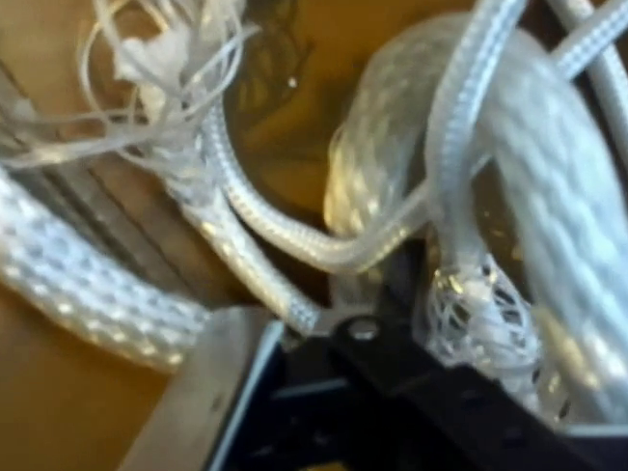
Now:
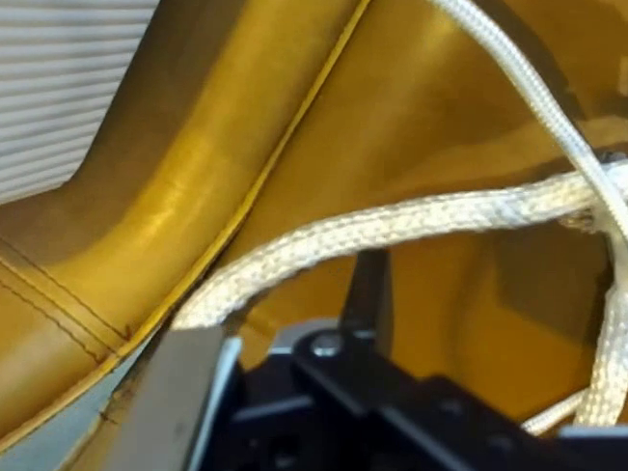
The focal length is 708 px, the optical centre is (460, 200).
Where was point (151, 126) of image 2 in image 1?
out of view
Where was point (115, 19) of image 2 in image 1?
out of view
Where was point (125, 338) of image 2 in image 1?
out of view
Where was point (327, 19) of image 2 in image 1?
out of view
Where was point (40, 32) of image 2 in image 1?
out of view
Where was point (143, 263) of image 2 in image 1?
out of view
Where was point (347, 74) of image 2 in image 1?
out of view
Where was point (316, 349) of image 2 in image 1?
on the gripper
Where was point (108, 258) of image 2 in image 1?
out of view
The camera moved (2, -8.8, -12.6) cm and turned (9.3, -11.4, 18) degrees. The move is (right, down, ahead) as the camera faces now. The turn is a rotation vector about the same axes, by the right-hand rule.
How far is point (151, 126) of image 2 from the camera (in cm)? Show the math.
Match in image 1: out of view, so can't triangulate
Depth ≈ 27.4 cm
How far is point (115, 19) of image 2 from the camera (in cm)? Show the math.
Match in image 1: out of view, so can't triangulate
Depth ≈ 24.3 cm
